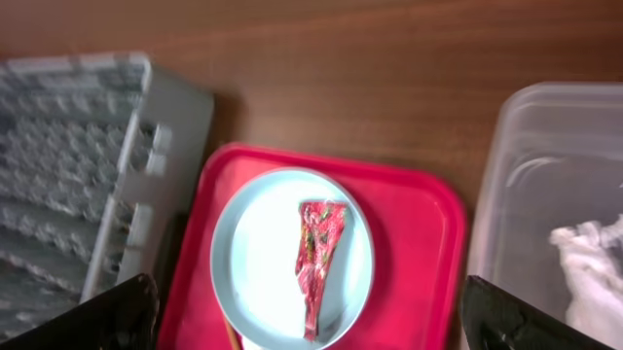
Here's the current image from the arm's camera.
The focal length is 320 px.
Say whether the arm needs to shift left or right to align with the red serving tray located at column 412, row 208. For the red serving tray located at column 412, row 208, it's right.
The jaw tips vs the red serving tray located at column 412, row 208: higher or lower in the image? In the image, the jaw tips appear lower than the red serving tray located at column 412, row 208.
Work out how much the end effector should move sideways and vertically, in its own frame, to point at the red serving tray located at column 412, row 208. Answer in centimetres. Aligning the claw with the red serving tray located at column 412, row 208 in the gripper frame takes 9.8 cm to the right and 8.4 cm down.
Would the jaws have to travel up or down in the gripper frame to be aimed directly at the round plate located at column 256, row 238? For pointing at the round plate located at column 256, row 238, the required vertical shift in the gripper frame is down.
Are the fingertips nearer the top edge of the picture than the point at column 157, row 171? No.
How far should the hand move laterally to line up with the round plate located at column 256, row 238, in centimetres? Should be 6.0 cm to the left.
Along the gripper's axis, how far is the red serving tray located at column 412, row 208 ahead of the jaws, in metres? 0.190 m ahead.
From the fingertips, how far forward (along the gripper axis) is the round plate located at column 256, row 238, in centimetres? Approximately 22.1 cm.
